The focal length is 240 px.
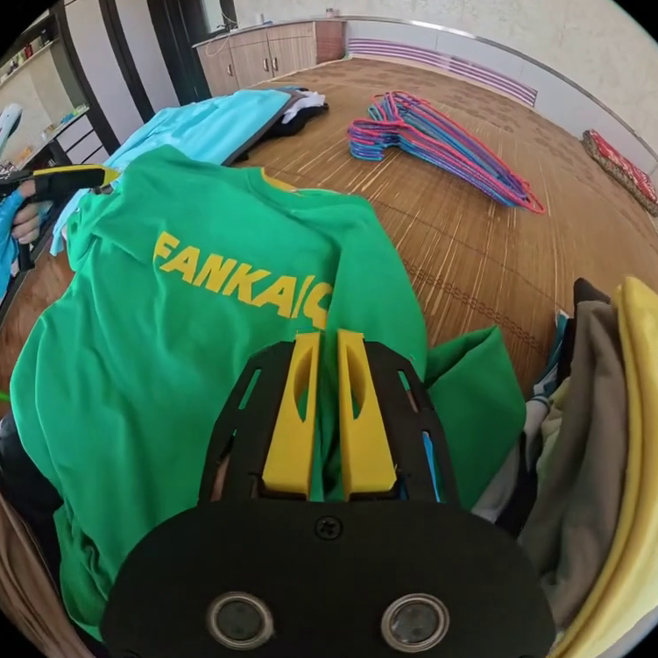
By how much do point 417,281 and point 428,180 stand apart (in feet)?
0.839

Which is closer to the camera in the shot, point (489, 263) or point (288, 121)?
point (489, 263)

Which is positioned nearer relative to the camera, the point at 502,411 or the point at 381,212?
the point at 502,411

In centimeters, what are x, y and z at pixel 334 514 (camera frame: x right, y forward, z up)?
(0.1, 4.5, -4.1)

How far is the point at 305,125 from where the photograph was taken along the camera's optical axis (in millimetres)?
498

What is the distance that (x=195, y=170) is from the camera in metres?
0.322

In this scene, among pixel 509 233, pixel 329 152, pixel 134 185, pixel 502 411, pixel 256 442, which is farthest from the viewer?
pixel 329 152

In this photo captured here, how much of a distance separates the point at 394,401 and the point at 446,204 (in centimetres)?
41.5

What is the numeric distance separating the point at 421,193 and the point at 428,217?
0.067m

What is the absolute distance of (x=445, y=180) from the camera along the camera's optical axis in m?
0.399

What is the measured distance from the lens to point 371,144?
0.360 metres

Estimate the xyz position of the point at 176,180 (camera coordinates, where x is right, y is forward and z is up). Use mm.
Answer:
(-244, 305, 240)

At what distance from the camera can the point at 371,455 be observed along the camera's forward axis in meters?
0.064

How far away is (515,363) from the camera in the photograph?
25.2 centimetres

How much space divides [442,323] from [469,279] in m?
0.090

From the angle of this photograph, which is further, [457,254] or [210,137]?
[210,137]

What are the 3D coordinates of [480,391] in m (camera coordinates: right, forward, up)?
(0.127, 0.177, -0.051)

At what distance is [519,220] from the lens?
36.3 cm

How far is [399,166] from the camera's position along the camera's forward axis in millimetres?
409

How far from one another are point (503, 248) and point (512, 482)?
0.340 m

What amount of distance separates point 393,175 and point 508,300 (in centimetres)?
29.6

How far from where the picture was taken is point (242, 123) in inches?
15.94

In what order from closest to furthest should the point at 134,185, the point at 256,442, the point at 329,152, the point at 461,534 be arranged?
1. the point at 461,534
2. the point at 256,442
3. the point at 134,185
4. the point at 329,152
